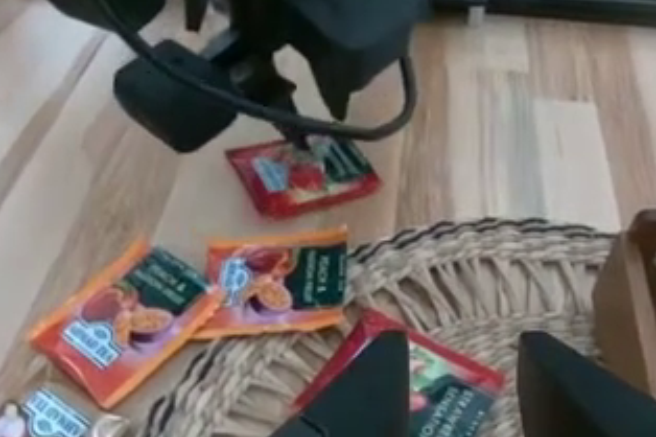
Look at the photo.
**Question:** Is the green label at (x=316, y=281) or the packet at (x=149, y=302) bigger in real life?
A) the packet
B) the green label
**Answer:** A

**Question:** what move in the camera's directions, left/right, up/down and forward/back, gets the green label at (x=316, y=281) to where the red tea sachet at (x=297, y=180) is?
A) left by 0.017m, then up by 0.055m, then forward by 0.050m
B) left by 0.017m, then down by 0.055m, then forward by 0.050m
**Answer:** A

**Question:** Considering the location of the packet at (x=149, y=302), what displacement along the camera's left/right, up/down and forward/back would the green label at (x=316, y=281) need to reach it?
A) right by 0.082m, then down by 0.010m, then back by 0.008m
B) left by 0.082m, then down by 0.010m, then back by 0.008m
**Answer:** B

